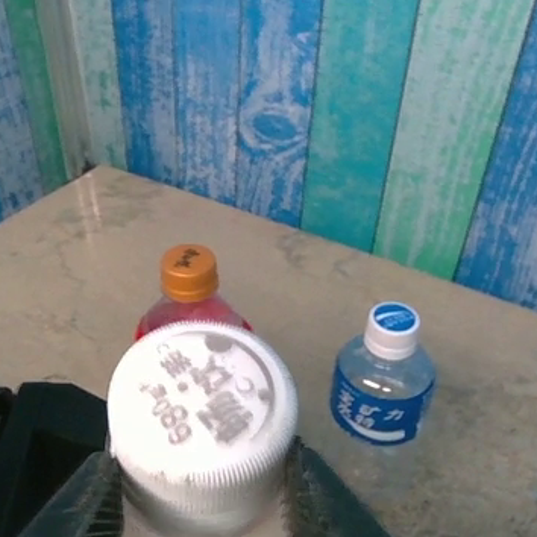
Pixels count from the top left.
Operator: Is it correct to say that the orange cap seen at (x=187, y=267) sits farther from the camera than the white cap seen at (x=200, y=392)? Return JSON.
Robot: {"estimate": "yes"}
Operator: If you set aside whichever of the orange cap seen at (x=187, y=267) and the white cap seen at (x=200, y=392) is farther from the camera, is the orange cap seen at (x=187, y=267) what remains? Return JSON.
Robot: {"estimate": "no"}
